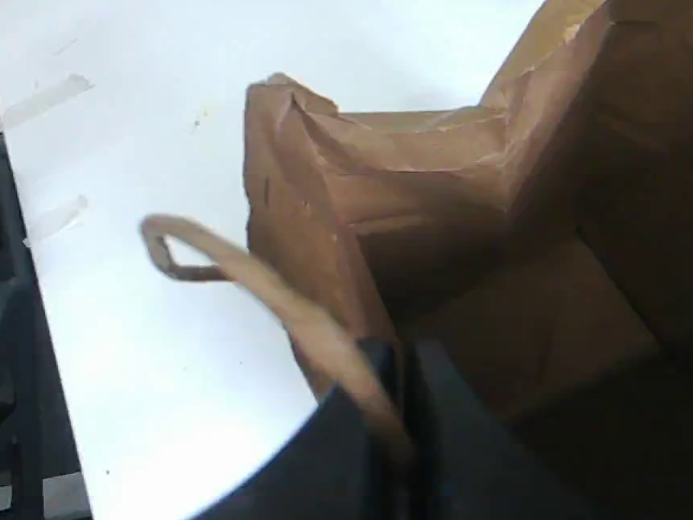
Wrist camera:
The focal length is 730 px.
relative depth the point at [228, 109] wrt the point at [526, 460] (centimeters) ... 47
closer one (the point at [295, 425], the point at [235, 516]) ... point at [235, 516]
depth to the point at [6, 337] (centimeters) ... 53
